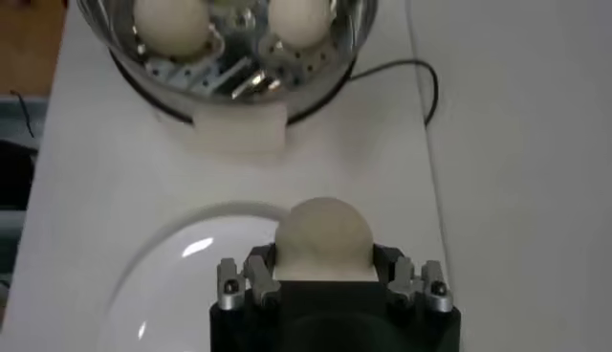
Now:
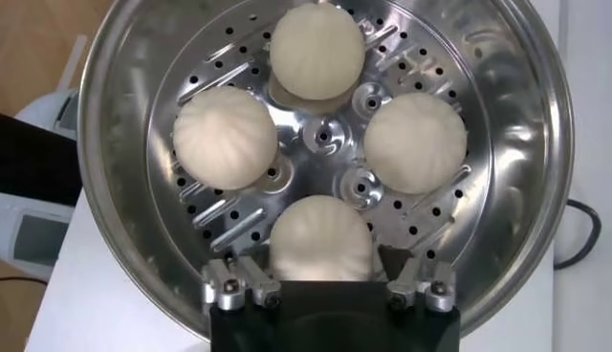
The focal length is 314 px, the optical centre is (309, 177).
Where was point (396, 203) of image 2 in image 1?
[296, 54]
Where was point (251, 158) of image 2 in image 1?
[193, 23]
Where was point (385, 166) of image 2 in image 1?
[283, 27]
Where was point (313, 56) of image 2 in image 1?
out of view
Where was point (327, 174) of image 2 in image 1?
[248, 44]
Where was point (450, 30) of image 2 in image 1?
out of view
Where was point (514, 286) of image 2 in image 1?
[357, 51]
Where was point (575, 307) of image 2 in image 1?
[441, 146]
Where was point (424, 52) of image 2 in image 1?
out of view
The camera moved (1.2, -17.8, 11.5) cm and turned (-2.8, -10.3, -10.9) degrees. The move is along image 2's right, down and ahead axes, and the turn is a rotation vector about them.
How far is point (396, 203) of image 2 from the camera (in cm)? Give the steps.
Match in image 1: (296, 54)
Lens distortion: small
With the camera's turn undone = (296, 54) rotated by (2.8, 10.3, 10.9) degrees = (379, 39)
Shift in y = 39 − 203 = -164 px
Pixels from centre = 39 − 177 = -138 px
Depth = (focal length × move down − pixels from centre × move ahead) / shift = (314 × (-17.8) − (-138) × 11.5) / (-164) = (-5589.2 − (-1587)) / (-164) = -4002.2 / (-164) = 24.4 cm
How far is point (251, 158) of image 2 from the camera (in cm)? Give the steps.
Match in image 1: (193, 23)
Lens distortion: small
With the camera's turn undone = (193, 23) rotated by (2.8, 10.3, 10.9) degrees = (283, -4)
Shift in y = -4 − 158 = -162 px
Pixels from centre = -4 − 177 = -181 px
Depth = (focal length × move down − pixels from centre × move ahead) / shift = (314 × (-17.8) − (-181) × 11.5) / (-162) = (-5589.2 − (-2081.5)) / (-162) = -3507.7 / (-162) = 21.7 cm
